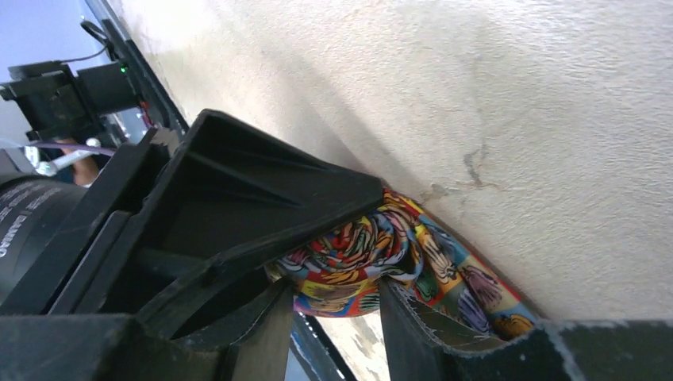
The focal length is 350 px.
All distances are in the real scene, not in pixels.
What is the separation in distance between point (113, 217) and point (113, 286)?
24 mm

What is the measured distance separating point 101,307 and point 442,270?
11.0cm

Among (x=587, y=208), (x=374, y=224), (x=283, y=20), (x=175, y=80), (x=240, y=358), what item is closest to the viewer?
(x=240, y=358)

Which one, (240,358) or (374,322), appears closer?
(240,358)

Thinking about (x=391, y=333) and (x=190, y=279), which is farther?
(x=391, y=333)

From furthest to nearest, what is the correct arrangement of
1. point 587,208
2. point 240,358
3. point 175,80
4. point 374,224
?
point 175,80 > point 374,224 > point 587,208 > point 240,358

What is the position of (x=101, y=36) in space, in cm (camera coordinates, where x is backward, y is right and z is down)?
(-49.6, -35.2, -23.1)

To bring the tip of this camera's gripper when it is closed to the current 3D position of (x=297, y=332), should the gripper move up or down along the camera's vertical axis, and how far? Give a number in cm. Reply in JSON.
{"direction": "down", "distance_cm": 11.6}

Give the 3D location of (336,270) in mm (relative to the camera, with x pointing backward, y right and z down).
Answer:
(-137, -3, 30)

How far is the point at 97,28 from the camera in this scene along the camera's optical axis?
0.476 metres

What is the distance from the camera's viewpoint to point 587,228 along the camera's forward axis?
0.094 m

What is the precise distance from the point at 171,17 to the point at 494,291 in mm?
320

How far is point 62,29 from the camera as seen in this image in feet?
2.127

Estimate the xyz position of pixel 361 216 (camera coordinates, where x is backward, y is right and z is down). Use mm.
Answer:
(-142, 8, 9)

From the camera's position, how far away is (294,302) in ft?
0.461

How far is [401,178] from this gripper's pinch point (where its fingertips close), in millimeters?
51

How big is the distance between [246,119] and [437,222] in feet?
0.562

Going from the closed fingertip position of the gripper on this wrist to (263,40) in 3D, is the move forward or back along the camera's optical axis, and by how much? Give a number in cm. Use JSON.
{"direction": "forward", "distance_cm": 4.1}

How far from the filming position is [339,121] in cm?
16.4

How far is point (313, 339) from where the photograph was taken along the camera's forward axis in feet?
1.153

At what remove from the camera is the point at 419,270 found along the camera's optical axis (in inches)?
5.40

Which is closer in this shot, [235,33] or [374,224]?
[374,224]

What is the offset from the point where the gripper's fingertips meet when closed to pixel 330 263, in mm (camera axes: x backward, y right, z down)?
(9, -2, -9)

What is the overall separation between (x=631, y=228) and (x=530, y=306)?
0.048 meters

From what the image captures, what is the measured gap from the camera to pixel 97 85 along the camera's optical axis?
1.449 feet

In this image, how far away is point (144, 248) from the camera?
10.4cm

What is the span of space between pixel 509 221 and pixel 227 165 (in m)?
0.107
